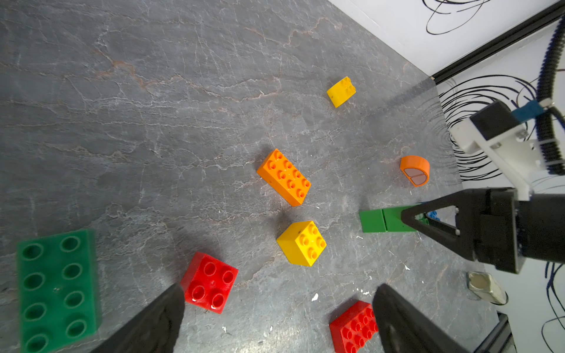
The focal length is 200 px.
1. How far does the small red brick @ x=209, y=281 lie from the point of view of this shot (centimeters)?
14.8 cm
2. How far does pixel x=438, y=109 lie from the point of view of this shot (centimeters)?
64.0 cm
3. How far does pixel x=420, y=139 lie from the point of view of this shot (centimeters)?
51.7 cm
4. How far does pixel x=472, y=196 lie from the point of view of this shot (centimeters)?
19.3 cm
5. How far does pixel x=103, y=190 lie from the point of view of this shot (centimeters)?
15.7 cm
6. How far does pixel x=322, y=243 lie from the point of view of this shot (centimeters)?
21.4 cm
